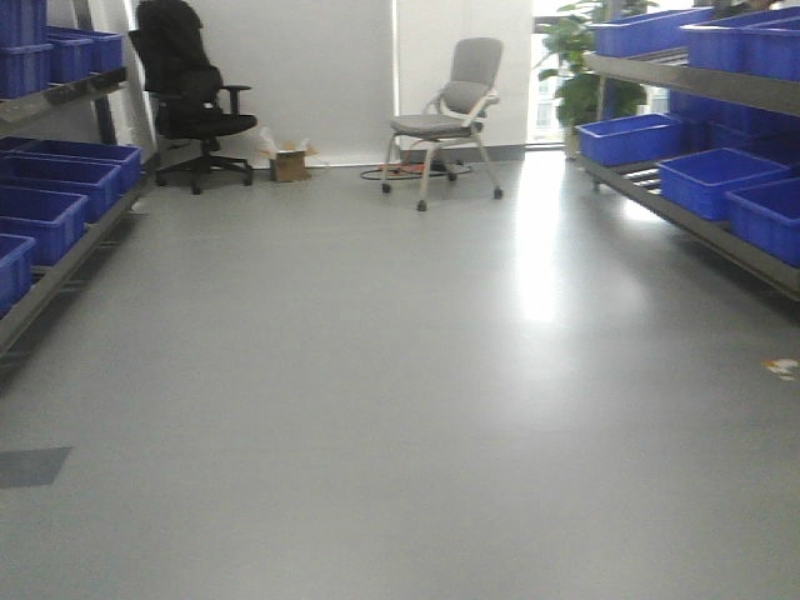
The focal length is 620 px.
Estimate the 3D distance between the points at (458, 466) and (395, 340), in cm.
65.7
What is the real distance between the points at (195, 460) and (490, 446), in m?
0.720
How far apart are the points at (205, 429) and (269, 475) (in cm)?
27.9
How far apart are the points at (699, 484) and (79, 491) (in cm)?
139.8
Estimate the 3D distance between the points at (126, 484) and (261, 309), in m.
0.947
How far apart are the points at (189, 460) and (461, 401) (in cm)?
72.7
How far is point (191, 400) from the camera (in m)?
1.766
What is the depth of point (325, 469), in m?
1.464
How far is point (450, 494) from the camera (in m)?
1.377
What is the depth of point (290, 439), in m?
1.571
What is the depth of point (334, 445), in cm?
155.9
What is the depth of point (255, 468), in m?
1.483
